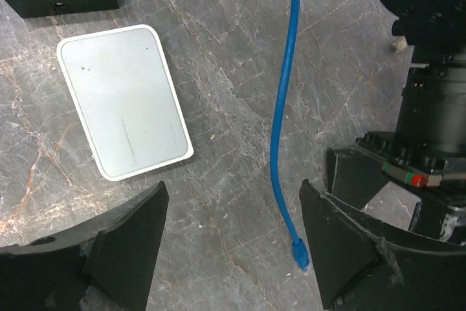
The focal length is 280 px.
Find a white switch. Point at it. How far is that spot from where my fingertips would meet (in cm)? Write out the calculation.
Where the fingertips would meet: at (233, 188), depth ≈ 15.0 cm
White switch: at (125, 100), depth ≈ 20.2 cm
Forward = object depth - fingertip depth = 20.2 - 15.0 = 5.2 cm
Right of the fingertips ≈ -7.9 cm
Down from the fingertips ≈ -5.7 cm
Distance = √(forward² + right² + down²) = √(5.2² + (-7.9)² + (-5.7)²) = 11.0 cm
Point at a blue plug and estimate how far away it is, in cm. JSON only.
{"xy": [299, 253], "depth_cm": 28.0}
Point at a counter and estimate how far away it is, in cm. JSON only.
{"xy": [222, 97], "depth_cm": 24.7}
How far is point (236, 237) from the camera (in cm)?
26.1
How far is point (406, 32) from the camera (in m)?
0.163
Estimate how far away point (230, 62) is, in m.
0.246
